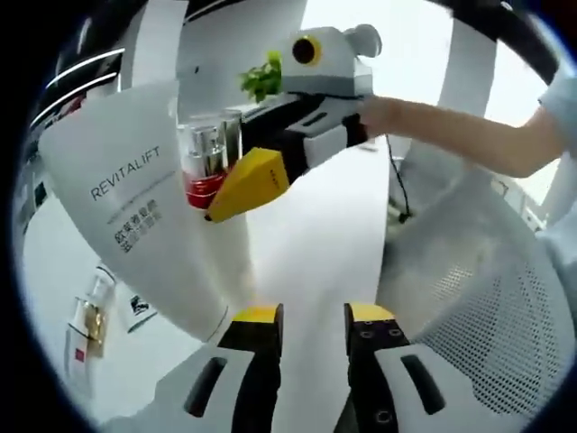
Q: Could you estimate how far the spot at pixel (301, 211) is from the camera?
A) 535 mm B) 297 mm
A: B) 297 mm
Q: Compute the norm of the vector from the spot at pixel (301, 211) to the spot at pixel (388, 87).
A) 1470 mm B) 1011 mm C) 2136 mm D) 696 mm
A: C) 2136 mm
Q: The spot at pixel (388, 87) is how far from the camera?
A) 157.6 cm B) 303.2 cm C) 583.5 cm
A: A) 157.6 cm
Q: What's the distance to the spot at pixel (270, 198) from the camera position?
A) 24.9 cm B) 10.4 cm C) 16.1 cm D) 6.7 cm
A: B) 10.4 cm
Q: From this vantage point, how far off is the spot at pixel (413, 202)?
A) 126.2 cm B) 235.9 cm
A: A) 126.2 cm
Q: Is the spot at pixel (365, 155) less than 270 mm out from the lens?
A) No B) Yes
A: A) No
